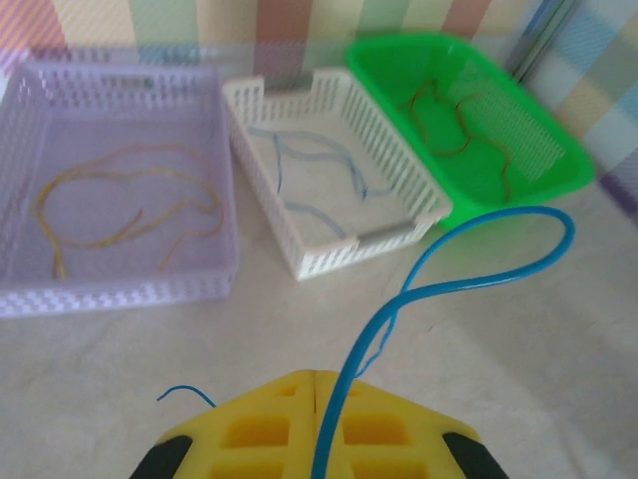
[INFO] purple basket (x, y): (x=116, y=291)
